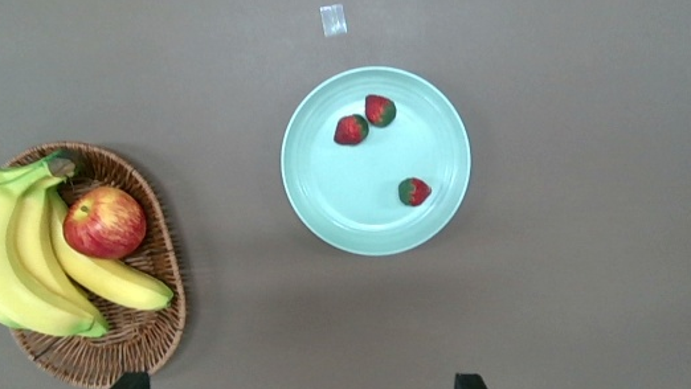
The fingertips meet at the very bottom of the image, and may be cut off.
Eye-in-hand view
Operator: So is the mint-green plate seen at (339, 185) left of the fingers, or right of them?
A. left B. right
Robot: B.
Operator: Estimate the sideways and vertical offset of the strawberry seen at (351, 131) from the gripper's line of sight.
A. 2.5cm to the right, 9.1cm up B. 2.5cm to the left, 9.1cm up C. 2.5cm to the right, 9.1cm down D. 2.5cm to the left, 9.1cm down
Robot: A.
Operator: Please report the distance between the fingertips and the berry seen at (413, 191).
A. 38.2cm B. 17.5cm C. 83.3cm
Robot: A.
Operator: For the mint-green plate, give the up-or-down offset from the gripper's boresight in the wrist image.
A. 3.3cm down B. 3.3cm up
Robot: B.
